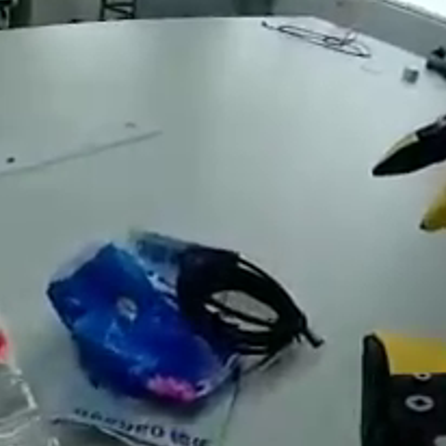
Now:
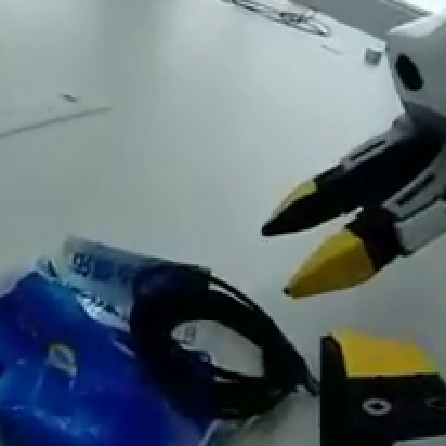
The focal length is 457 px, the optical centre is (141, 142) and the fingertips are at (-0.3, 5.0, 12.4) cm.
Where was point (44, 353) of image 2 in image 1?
[114, 303]
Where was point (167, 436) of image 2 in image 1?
[200, 363]
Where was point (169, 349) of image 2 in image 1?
[205, 307]
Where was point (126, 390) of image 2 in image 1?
[172, 332]
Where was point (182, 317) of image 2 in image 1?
[217, 287]
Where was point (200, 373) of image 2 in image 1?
[226, 324]
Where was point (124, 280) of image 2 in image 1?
[174, 260]
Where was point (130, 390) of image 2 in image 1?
[175, 332]
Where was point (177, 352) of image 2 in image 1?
[210, 309]
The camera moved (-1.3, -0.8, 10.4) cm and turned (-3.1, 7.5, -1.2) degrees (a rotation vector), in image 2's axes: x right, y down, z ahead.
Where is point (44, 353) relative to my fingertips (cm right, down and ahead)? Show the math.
In image 1: (114, 303)
Lens distortion: too large to triangulate
Depth ≈ 20.9 cm
Right of the camera ≈ -4.9 cm
Down from the camera ≈ 10.7 cm
From the fingertips = (right, down, depth) - fingertips = (-4.9, 10.7, 20.9) - (-0.3, 5.0, 12.4) = (-4.6, 5.7, 8.5) cm
Is that point where the fingertips would close? no
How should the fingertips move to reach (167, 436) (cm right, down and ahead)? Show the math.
In image 1: (200, 363)
Lens distortion: too large to triangulate
Depth ≈ 18.7 cm
Right of the camera ≈ 1.3 cm
Down from the camera ≈ 14.2 cm
From the fingertips = (right, down, depth) - fingertips = (1.3, 14.2, 18.7) - (-0.3, 5.0, 12.4) = (1.6, 9.2, 6.3) cm
Is that point where the fingertips would close? no
